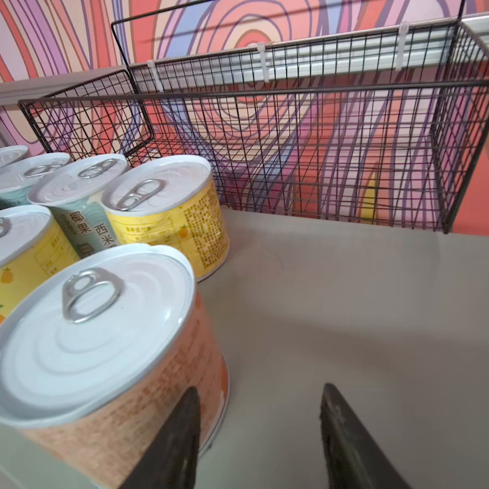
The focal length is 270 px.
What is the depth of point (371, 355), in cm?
13.7
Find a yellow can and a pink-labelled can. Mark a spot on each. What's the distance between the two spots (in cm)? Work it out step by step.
Yellow can: pixel (161, 202), depth: about 16.8 cm
Pink-labelled can: pixel (96, 355), depth: about 8.6 cm
Offset in the image plane: about 5.7 cm
Depth offset = 16.8 - 8.6 = 8.2 cm
Straight-line distance = sqrt(offset in the image plane^2 + depth offset^2) = sqrt(5.7^2 + 8.2^2) = 10.0 cm
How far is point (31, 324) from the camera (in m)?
0.10
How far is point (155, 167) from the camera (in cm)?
21.2
